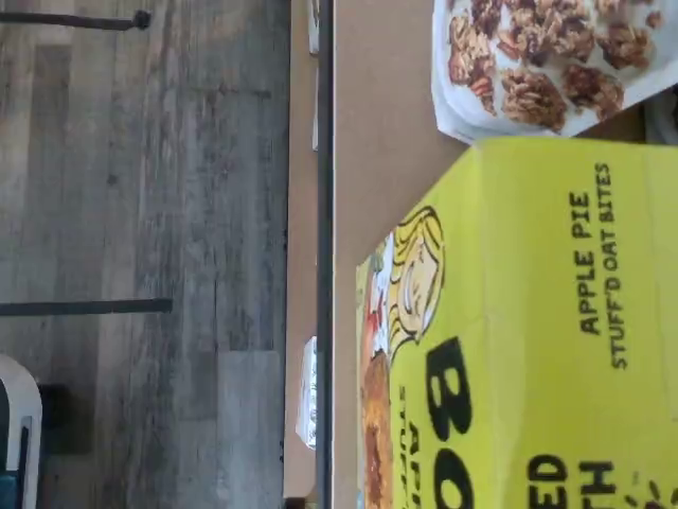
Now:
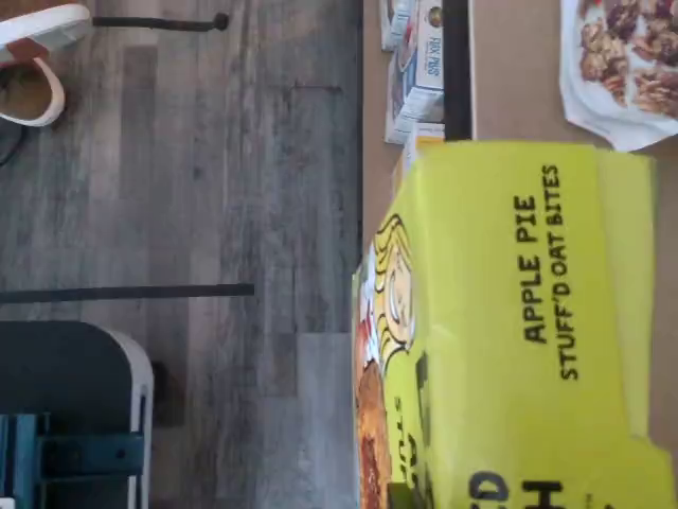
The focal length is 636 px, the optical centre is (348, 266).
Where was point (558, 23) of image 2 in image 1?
[433, 18]
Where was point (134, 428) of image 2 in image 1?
[10, 466]
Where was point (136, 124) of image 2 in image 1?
[45, 127]
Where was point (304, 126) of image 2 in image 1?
[229, 132]
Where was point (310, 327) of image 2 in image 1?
[233, 344]
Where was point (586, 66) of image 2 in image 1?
[453, 67]
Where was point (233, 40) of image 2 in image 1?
[154, 40]
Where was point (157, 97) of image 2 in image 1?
[69, 98]
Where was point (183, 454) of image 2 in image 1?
[90, 484]
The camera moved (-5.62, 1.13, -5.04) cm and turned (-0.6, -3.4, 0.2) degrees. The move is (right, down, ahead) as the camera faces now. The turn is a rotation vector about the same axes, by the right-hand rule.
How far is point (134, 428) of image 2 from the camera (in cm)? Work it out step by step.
Same point in image 1: (10, 466)
Lens distortion: small
Corrected for the turn = (10, 466) rotated by (0.6, 3.4, -0.2) degrees = (59, 454)
Parallax in x = 59 - 134 = -75 px
Pixels from centre = 59 - 348 = -289 px
Depth = (focal length · move right - pixels from centre · move ahead) / parallax = (636 · (-5.62) - (-289) · (-5.04)) / (-75) = (-3574.32 - 1456.56) / (-75) = -5030.88 / (-75) = 67.1 cm
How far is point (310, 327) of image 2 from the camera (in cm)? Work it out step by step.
Same point in image 1: (233, 344)
Lens distortion: small
Corrected for the turn = (233, 344) rotated by (0.6, 3.4, -0.2) degrees = (272, 337)
Parallax in x = 272 - 310 = -38 px
Pixels from centre = 272 - 348 = -76 px
Depth = (focal length · move right - pixels from centre · move ahead) / parallax = (636 · (-5.62) - (-76) · (-5.04)) / (-38) = (-3574.32 - 383.04) / (-38) = -3957.36 / (-38) = 104.1 cm
